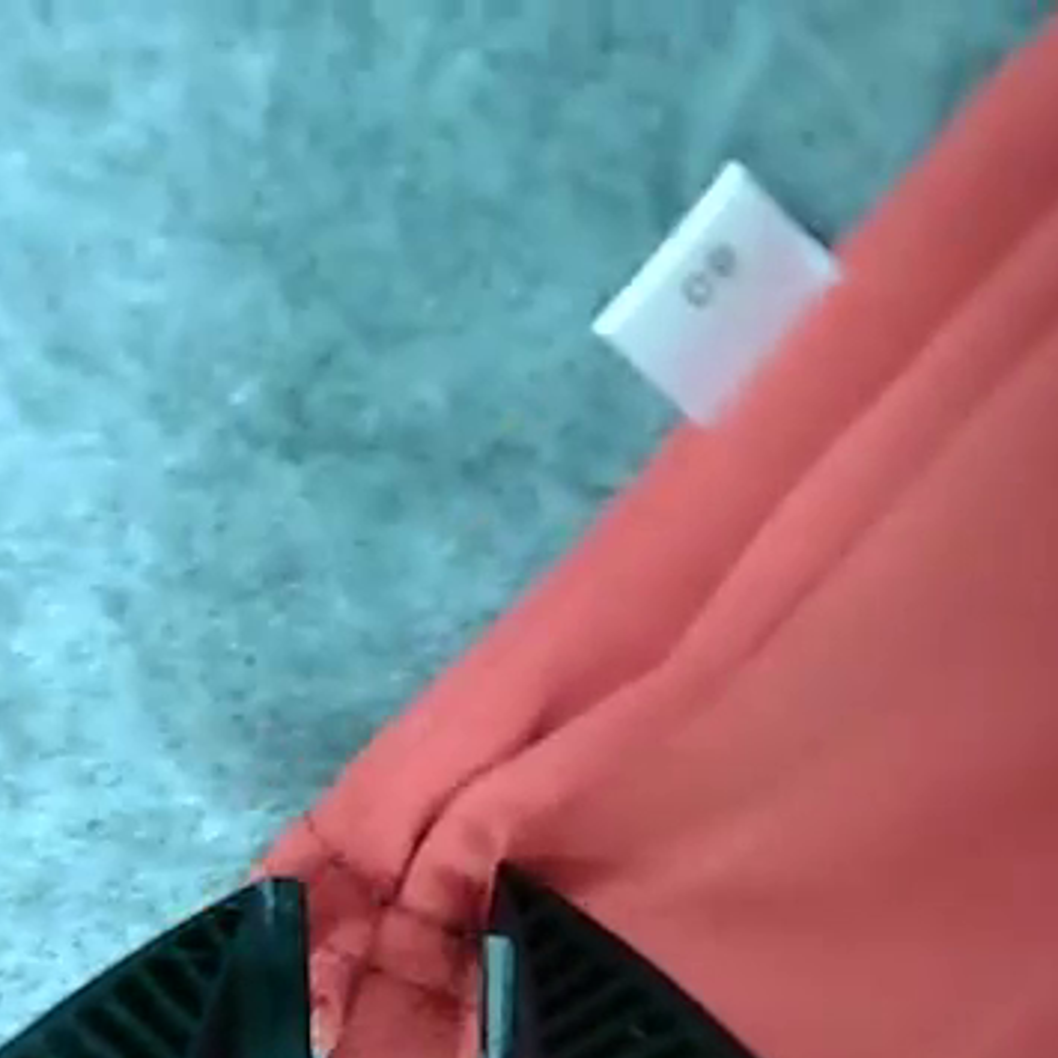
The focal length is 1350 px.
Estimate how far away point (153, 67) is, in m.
0.10
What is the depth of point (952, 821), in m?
0.13
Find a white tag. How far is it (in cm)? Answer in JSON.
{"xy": [713, 287], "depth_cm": 10.8}
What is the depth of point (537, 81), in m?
0.10
